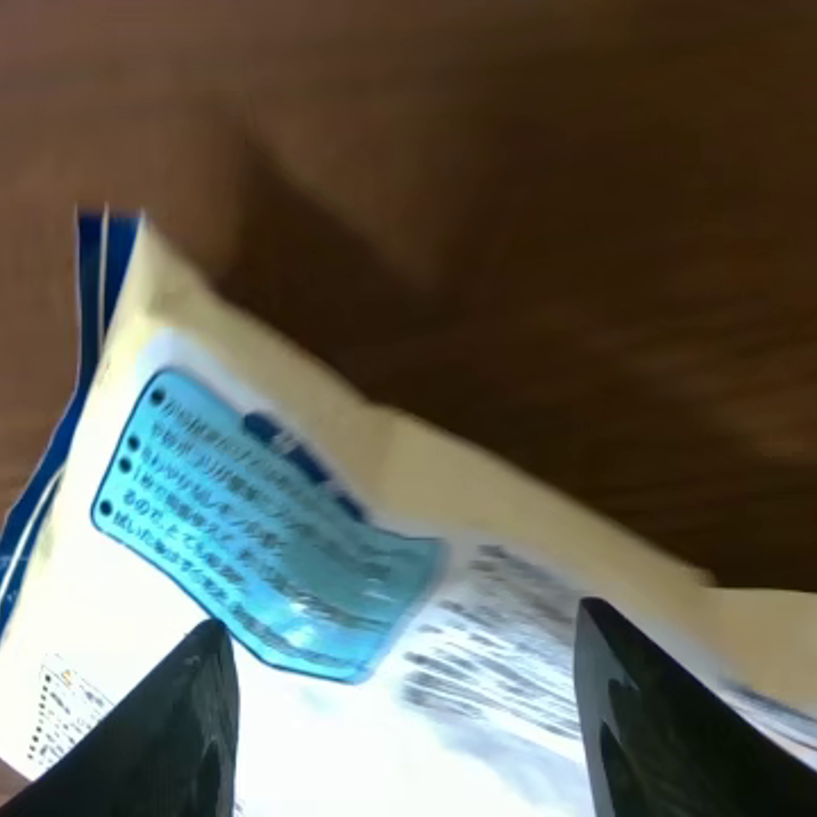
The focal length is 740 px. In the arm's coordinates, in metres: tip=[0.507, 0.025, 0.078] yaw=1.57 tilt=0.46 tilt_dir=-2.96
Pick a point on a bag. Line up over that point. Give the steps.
Bag: pixel (241, 498)
Going straight down, the gripper lands at: (414, 555)
Offset right in the image ~ -0.027 m
Offset up in the image ~ 0.020 m
Image right, in the arm's axes = (cos(yaw), sin(yaw)) = (cos(1.57), sin(1.57)) = (0.001, 1.000)
Image up, in the arm's axes = (-sin(yaw), cos(yaw)) = (-1.000, 0.001)
Move = offset right * image right + offset up * image up = -0.027 * (0.001, 1.000) + 0.020 * (-1.000, 0.001) = (-0.020, -0.027) m
New position = tip + move = (0.507, 0.025) + (-0.020, -0.027) = (0.487, -0.002) m
Length of the move = sqrt((-0.020)**2 + (-0.027)**2) = 0.034 m
Lined up before moving (within 0.02 m)? 0.034 >= 0.02, so no
